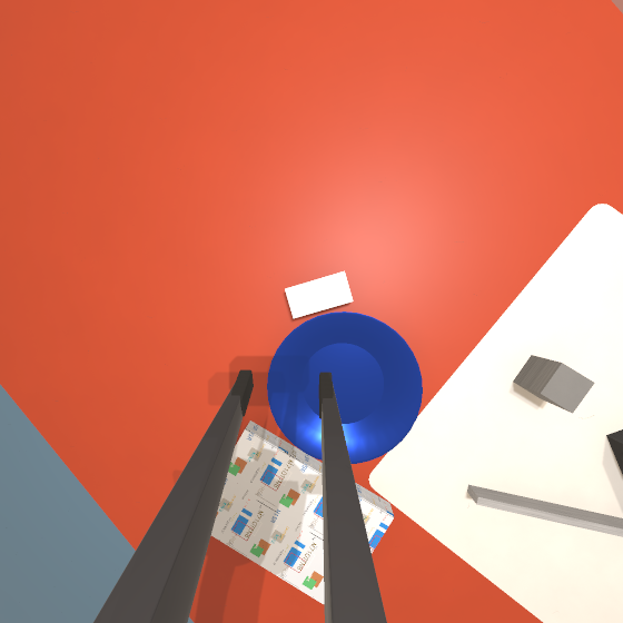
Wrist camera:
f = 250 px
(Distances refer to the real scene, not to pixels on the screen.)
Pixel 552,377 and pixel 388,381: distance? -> approx. 0.15m
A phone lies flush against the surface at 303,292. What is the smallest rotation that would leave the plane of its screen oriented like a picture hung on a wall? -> approx. 90°
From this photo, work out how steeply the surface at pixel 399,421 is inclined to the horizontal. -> approx. 27°
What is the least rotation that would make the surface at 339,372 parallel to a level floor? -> approx. 0°
